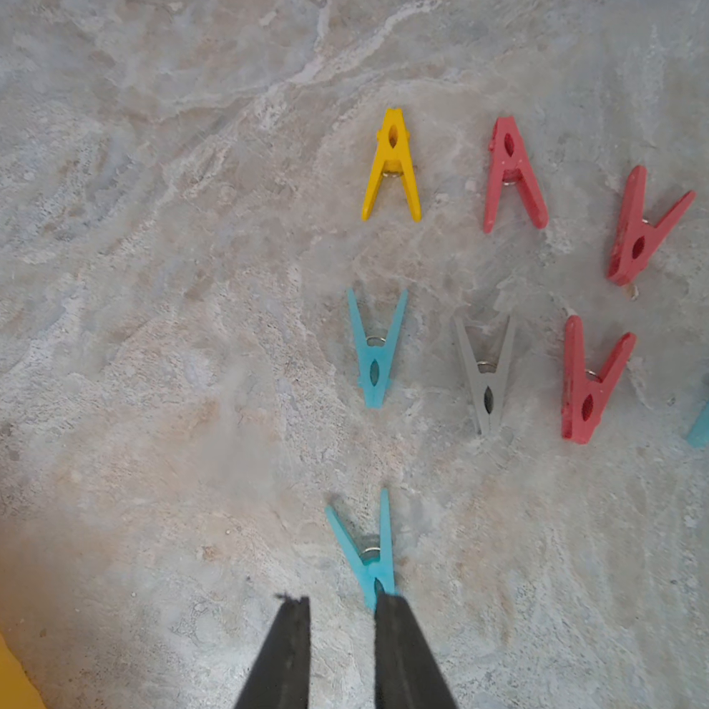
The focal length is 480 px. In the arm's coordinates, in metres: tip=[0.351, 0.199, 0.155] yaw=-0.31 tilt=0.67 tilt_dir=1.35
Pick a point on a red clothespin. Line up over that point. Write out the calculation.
Red clothespin: at (584, 390)
Where the gripper would land: (364, 517)
Gap right in the picture ≈ 0.103 m
Gap up in the picture ≈ 0.056 m
Picture right, in the arm's axes = (cos(yaw), sin(yaw)) = (cos(-0.31), sin(-0.31)) = (0.952, -0.305)
Picture up, in the arm's axes = (-sin(yaw), cos(yaw)) = (0.305, 0.952)
Move = gap right × picture right + gap up × picture up = 0.103 × (0.952, -0.305) + 0.056 × (0.305, 0.952) = (0.115, 0.022) m
Goal = tip + move = (0.351, 0.199) + (0.115, 0.022) = (0.466, 0.221) m
Length of the move = √(0.115² + 0.022²) = 0.117 m
Already lined up (within 0.02 m)? 0.117 ≥ 0.02, so no
